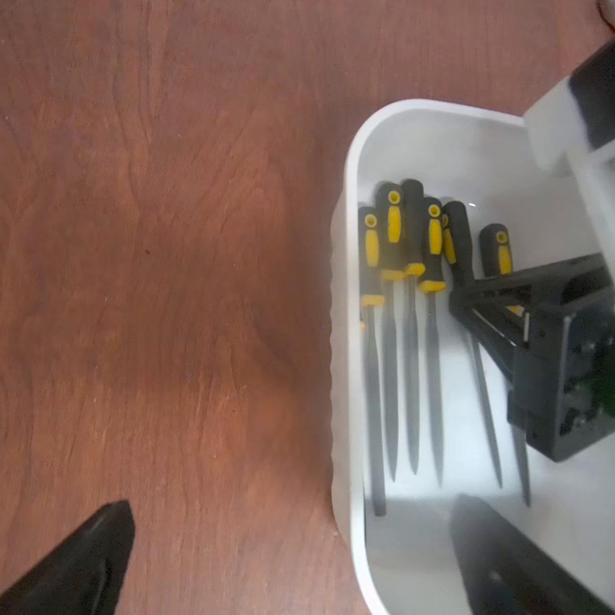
| gripper translation to the black-and-yellow handle located at (390,202) | 6 cm to the right; 4 cm up; 18 cm forward. |
| gripper translation to the white storage box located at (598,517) | 17 cm to the right; 10 cm down; 6 cm forward. |
